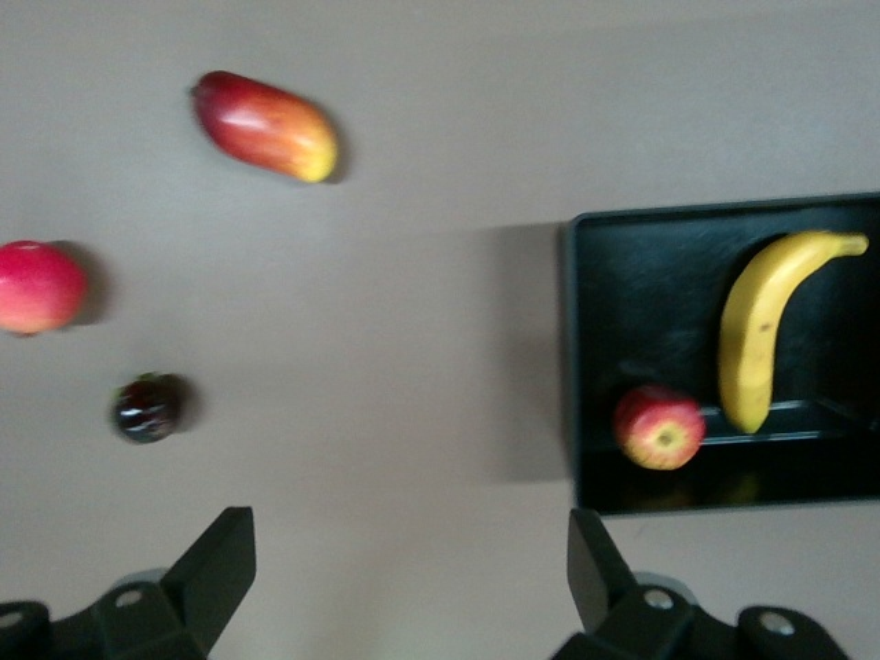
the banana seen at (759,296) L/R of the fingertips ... right
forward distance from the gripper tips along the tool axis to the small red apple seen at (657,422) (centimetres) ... 28
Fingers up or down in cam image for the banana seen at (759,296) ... up
